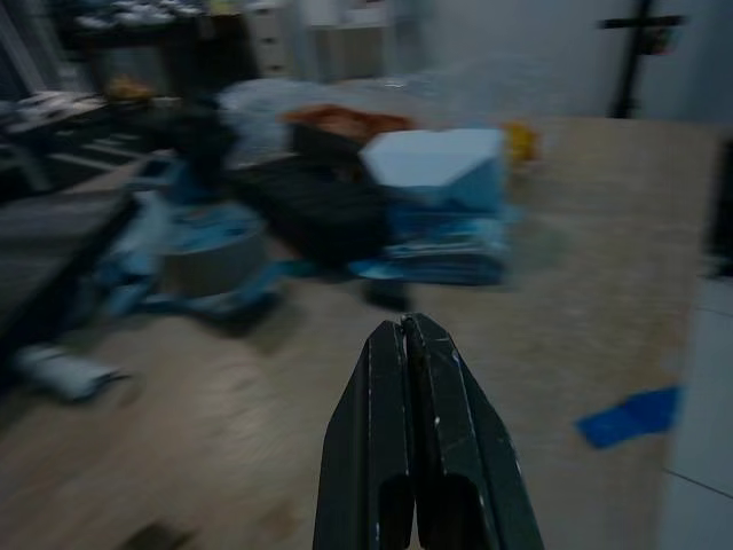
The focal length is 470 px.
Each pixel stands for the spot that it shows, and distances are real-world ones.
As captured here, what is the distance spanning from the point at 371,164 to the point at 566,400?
0.732 ft

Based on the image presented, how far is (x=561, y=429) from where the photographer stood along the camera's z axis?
233mm

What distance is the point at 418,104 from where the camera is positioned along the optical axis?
0.478 meters

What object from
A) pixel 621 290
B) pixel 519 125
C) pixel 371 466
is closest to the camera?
pixel 371 466

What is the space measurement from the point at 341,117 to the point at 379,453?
1.495ft

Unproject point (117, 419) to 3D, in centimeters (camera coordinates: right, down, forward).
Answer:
(-14.5, 8.4, 26.9)

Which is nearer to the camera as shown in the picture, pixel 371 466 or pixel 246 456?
pixel 371 466

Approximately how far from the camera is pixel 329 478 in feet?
0.248

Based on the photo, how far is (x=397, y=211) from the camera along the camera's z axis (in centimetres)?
37.2

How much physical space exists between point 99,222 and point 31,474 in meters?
0.191

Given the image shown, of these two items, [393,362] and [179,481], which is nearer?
[393,362]

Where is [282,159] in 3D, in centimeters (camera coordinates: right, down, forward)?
(-9.0, -11.7, 48.4)

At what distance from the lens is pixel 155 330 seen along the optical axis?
33.0cm

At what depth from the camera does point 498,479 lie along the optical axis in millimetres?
67

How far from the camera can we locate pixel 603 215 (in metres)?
0.385

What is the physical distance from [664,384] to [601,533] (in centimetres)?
9.5

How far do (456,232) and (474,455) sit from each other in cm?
30.4

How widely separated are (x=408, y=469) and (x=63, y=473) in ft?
0.826

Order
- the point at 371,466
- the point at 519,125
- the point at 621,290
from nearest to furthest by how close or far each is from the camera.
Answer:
the point at 371,466, the point at 621,290, the point at 519,125

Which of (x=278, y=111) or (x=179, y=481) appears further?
(x=278, y=111)

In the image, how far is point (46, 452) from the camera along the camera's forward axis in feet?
0.836

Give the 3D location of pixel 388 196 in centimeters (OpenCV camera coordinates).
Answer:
(1.5, -6.0, 36.3)

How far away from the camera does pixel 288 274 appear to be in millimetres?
365
